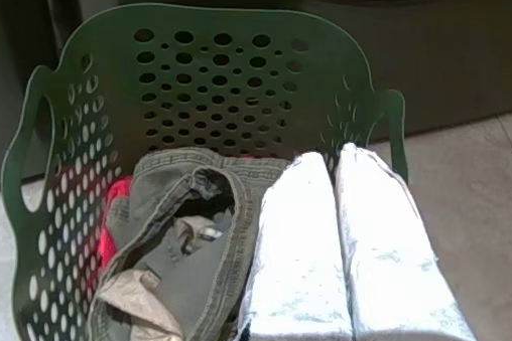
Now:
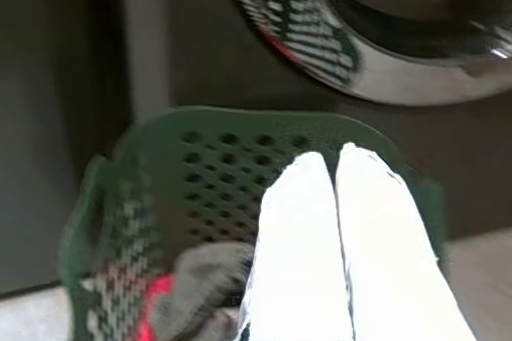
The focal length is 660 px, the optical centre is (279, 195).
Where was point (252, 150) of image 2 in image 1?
[209, 49]
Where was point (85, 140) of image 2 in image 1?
[29, 29]
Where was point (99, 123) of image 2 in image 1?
[41, 18]
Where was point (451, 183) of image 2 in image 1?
[421, 79]
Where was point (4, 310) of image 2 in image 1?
out of view
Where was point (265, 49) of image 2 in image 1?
out of view
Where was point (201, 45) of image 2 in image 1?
out of view
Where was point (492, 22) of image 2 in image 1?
out of view
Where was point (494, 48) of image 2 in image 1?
out of view
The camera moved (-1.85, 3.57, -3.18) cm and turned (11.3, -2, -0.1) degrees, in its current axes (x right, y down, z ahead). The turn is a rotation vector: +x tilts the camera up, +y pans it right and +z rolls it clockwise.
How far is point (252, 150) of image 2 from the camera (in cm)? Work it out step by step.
In image 1: (209, 49)
Lens distortion: small
Corrected for the turn = (209, 49) rotated by (-11.3, 2, 0.1) degrees = (234, 182)
Parallax in y = 182 - 150 = 32 px
Pixels from centre = 182 - 195 = -13 px
Depth = (focal length * move down - pixels from centre * move ahead) / parallax = (660 * 3.57 - (-13) * (-3.18)) / 32 = (2356.2 - 41.34) / 32 = 2314.86 / 32 = 72.3 cm
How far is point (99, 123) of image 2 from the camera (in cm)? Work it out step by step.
In image 1: (41, 18)
Lens distortion: small
Corrected for the turn = (41, 18) rotated by (-11.3, 2, 0.1) degrees = (74, 153)
Parallax in y = 153 - 123 = 30 px
Pixels from centre = 153 - 195 = -42 px
Depth = (focal length * move down - pixels from centre * move ahead) / parallax = (660 * 3.57 - (-42) * (-3.18)) / 30 = (2356.2 - 133.56) / 30 = 2222.64 / 30 = 74.1 cm
